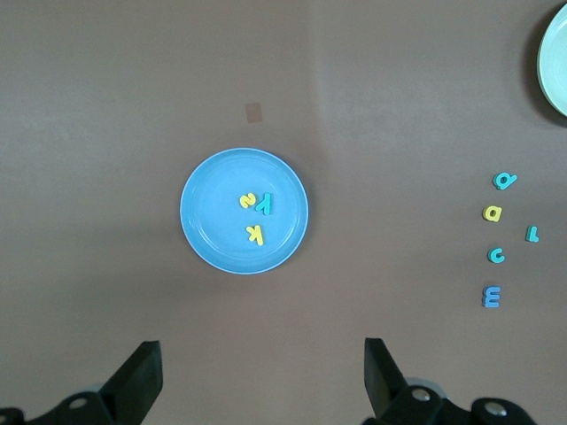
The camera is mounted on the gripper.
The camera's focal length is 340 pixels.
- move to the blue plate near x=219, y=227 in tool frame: left 0.098 m / up 0.009 m / forward 0.391 m
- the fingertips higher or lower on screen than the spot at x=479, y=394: higher
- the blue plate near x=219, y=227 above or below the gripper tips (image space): above
